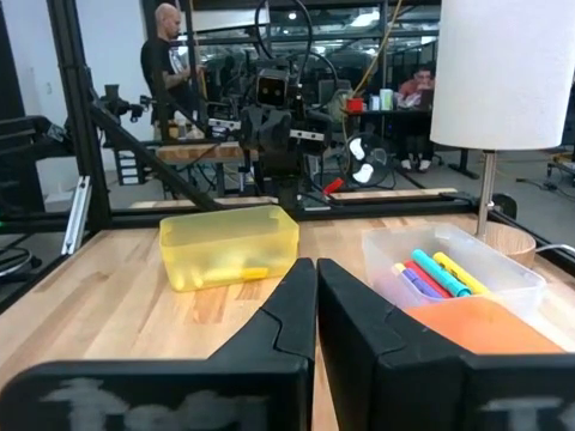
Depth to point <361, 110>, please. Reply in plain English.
The depth is 430cm.
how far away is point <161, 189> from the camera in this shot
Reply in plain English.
Around 199cm.
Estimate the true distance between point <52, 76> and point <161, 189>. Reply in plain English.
About 258cm.
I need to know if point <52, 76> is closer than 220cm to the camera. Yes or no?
No.
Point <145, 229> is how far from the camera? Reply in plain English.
It's 75cm away.
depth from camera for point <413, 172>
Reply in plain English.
Depth: 483cm.
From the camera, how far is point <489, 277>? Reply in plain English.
Depth: 45cm.
